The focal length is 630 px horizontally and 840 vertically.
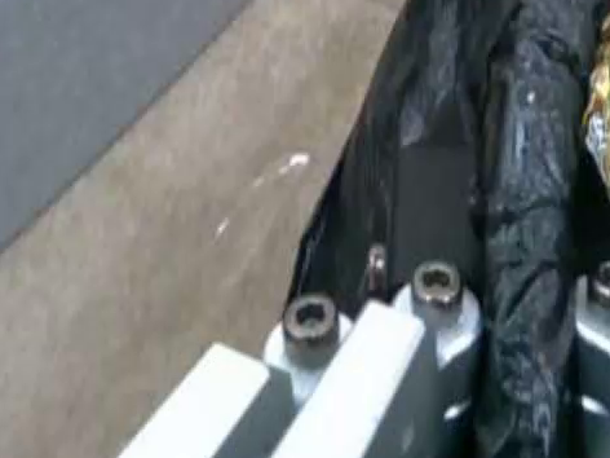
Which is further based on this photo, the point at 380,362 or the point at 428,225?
the point at 428,225

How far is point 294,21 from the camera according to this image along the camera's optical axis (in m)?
0.61

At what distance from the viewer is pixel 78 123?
1.629ft

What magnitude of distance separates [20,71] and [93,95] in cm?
7.0

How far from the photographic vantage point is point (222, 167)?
54.1cm

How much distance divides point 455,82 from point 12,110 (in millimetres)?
384

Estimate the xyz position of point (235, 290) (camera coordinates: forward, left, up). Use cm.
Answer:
(49.5, 4.8, -3.3)

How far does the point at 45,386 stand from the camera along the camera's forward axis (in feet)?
1.53

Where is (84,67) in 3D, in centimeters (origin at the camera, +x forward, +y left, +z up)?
(47.0, 15.1, 8.6)

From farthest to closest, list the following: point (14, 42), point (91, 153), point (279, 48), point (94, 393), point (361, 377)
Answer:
point (279, 48), point (91, 153), point (94, 393), point (14, 42), point (361, 377)

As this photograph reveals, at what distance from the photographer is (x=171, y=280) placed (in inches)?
19.65

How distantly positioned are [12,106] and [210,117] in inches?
6.36

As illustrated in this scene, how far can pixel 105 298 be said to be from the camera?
1.615 ft

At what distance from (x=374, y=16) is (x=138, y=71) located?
0.23m

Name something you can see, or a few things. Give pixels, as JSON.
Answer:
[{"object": "trash bin", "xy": [531, 56]}]

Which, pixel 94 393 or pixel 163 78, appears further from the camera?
pixel 163 78

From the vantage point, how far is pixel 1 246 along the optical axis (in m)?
0.50

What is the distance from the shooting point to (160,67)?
54.2cm
